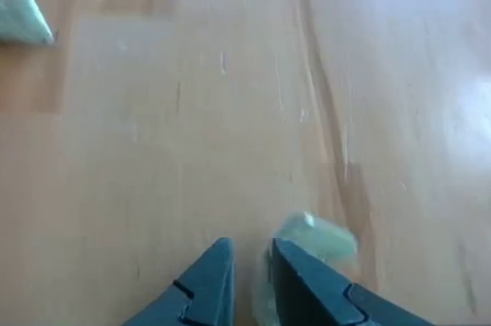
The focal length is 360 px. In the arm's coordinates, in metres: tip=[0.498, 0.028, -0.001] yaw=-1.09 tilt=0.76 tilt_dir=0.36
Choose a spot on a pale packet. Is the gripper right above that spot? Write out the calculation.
Pale packet: pixel (311, 240)
Going straight down, the gripper lands at: (255, 263)
Offset right in the picture ≈ 0.018 m
Offset up in the picture ≈ 0.007 m
Picture right, in the arm's axes = (cos(yaw), sin(yaw)) = (cos(-1.09), sin(-1.09)) = (0.462, -0.887)
Picture up, in the arm's axes = (-sin(yaw), cos(yaw)) = (0.887, 0.462)
Move = offset right × picture right + offset up × picture up = 0.018 × (0.462, -0.887) + 0.007 × (0.887, 0.462) = (0.015, -0.013) m
Goal = tip + move = (0.498, 0.028) + (0.015, -0.013) = (0.513, 0.015) m
Distance to move = √(0.015² + (-0.013)²) = 0.01985 m
Lined up (within 0.02 m)? 0.01985 < 0.02, so yes
